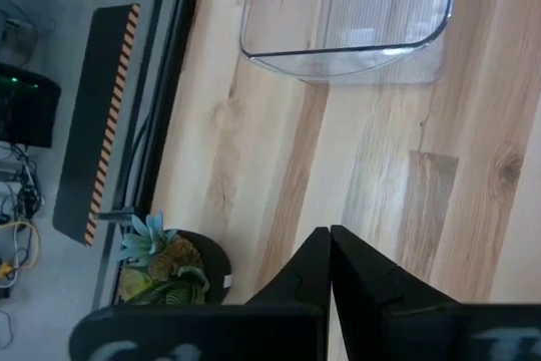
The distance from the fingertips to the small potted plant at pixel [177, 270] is 21.8 centimetres.
